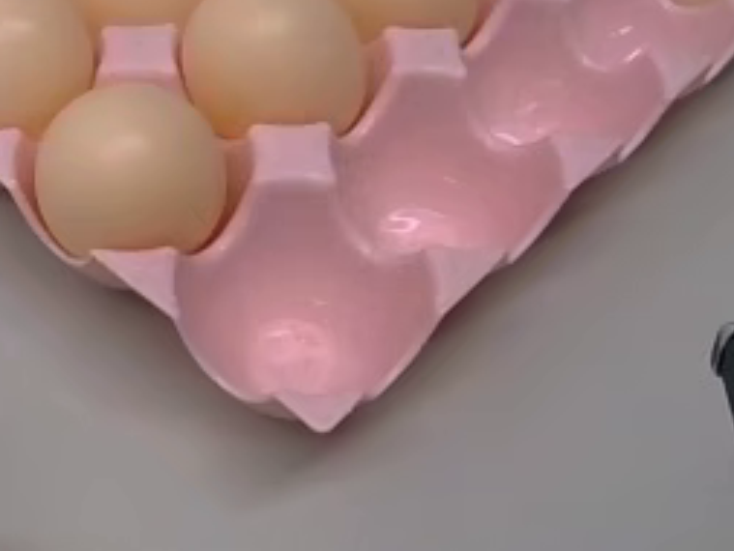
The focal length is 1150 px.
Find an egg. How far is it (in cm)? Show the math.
Pixel: (129, 163)
Edges: (34, 174), (223, 164)
Apparent size = √((223 - 34)² + (174 - 164)²) = 189 px
True size ≈ 3.6 cm
Depth = focal length × true size / apparent size = 1150 × 3.6 / 189 = 21.9 cm
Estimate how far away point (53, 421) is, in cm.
21.9
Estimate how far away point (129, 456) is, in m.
0.21
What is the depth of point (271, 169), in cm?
22.8
